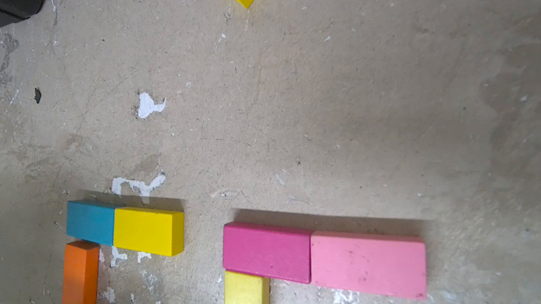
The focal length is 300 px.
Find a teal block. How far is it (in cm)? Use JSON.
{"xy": [90, 223], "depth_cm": 25.7}
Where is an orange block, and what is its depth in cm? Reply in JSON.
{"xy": [80, 295], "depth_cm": 26.1}
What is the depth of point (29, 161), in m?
0.320
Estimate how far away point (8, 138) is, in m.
0.337
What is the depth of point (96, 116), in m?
0.278
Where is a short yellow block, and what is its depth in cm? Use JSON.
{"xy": [147, 231], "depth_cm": 23.0}
